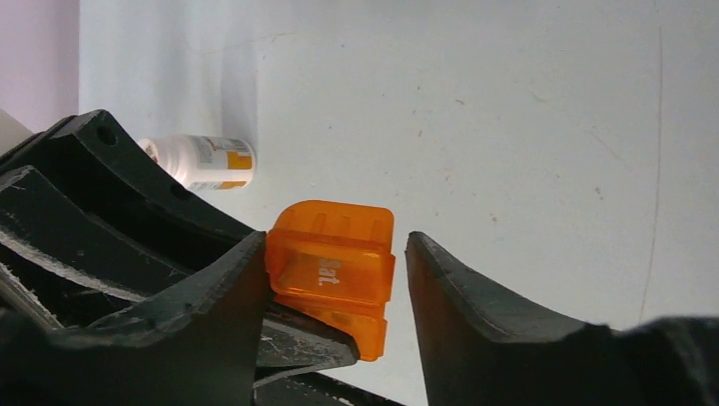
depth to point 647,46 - 258 millimetres.
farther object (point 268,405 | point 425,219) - Point 268,405.
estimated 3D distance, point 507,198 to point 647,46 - 121 millimetres.
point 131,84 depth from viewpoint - 519 millimetres.
